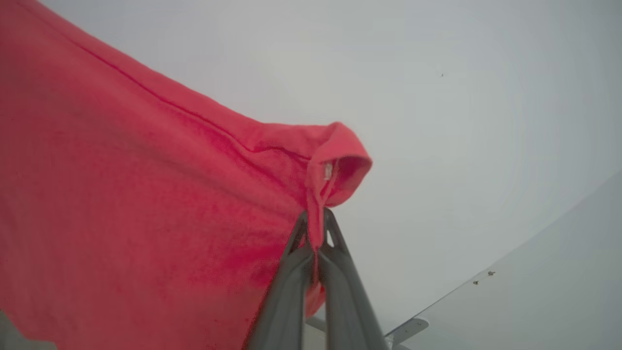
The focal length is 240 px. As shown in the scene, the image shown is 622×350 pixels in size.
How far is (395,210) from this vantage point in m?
0.41

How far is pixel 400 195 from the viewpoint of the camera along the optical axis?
400 millimetres

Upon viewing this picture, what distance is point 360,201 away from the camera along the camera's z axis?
1.337ft
